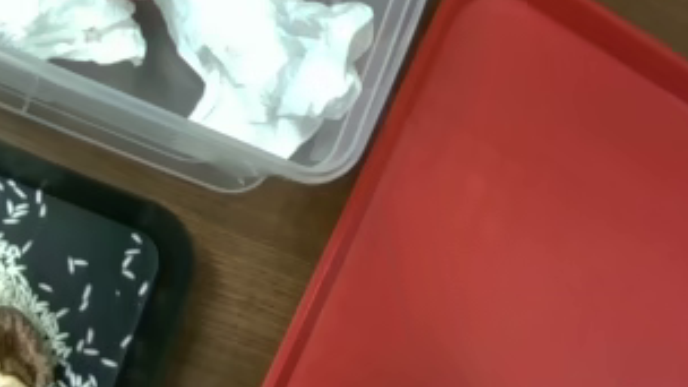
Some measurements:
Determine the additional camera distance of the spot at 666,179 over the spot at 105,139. 11.2 cm
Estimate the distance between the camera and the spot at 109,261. 32.5 cm
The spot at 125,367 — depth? 32.4 cm
